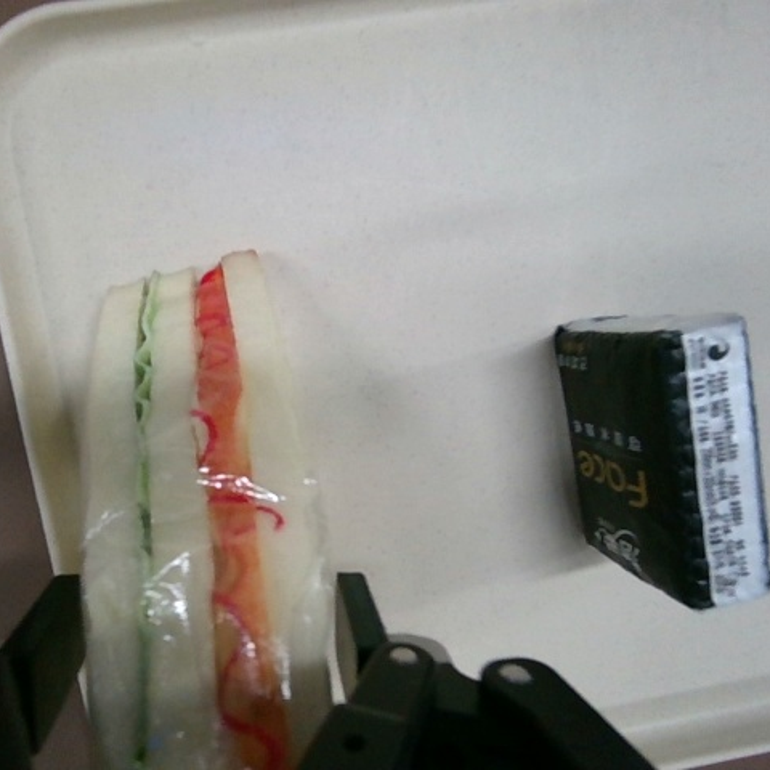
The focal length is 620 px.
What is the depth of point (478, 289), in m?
0.20
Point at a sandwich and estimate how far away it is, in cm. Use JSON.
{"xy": [204, 514], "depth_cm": 13.6}
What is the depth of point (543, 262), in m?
0.20
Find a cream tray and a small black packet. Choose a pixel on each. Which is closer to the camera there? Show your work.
Cream tray: at (453, 161), depth ≈ 19.3 cm
Small black packet: at (661, 457), depth ≈ 15.4 cm
Compare the depths: 15.4 < 19.3
Closer to the camera: small black packet
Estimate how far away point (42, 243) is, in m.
0.19
